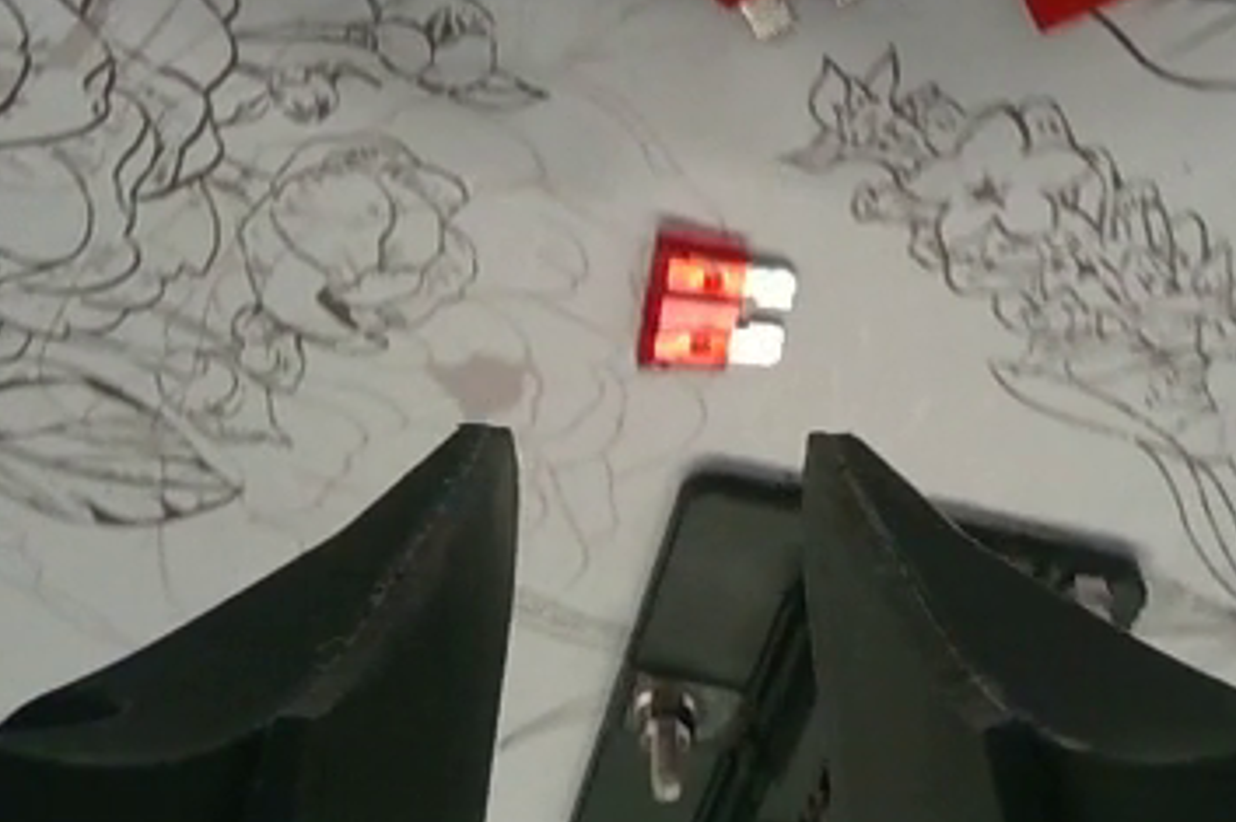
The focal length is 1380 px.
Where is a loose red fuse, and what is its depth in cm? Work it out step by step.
Pixel: (716, 299)
Opposite edges: (645, 294), (790, 314)
Apparent size = sqrt((790 - 645)^2 + (314 - 294)^2) = 146 px
Physical size: about 2.0 cm
Distance from the camera = focal length * physical size / apparent size = 1380 * 2.0 / 146 = 18.9 cm
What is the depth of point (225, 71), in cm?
16.5
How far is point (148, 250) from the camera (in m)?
0.18
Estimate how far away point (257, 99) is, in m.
0.17
